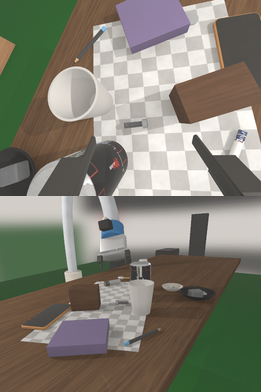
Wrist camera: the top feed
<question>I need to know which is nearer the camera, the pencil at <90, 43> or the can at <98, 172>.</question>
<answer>The can, it seems.</answer>
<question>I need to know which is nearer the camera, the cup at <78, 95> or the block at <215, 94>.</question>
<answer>The block, it seems.</answer>
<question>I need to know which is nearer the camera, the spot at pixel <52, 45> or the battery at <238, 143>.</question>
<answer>The battery at <238, 143>, it seems.</answer>
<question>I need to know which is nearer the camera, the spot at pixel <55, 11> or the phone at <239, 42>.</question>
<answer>The phone at <239, 42>, it seems.</answer>
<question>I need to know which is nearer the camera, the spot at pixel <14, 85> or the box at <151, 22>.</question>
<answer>The box at <151, 22>, it seems.</answer>
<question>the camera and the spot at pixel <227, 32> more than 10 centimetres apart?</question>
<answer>Yes.</answer>
